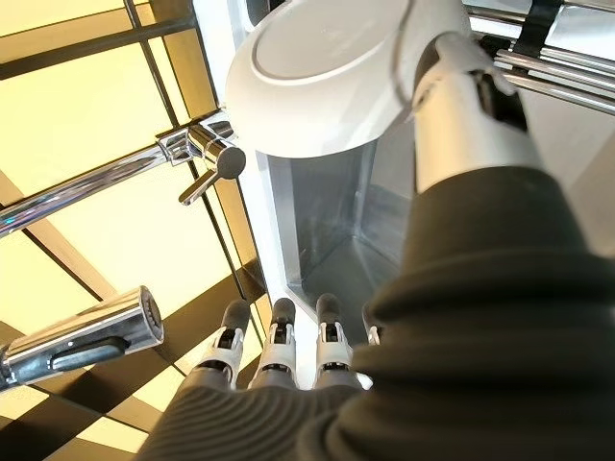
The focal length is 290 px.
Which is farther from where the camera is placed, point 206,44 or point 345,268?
point 345,268

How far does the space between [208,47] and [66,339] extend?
14.43 inches

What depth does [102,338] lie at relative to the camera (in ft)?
0.671

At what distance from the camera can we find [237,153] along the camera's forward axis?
0.368 m

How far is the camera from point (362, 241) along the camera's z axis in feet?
2.380

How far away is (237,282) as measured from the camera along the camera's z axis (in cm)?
74.5

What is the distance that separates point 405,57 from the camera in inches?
8.07

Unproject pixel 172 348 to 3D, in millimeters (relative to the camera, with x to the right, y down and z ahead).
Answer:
(-311, 264, 687)

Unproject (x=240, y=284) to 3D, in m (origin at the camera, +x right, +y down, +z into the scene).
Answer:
(-0.166, 0.126, 0.746)

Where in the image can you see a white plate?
(327, 71)

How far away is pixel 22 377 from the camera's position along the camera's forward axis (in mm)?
199

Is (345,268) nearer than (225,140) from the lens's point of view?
No

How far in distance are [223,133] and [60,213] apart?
9.93 inches

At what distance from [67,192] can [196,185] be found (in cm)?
16.2

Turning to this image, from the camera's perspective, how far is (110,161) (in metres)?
0.386

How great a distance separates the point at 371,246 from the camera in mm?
714

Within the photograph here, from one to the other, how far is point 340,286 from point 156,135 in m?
0.461
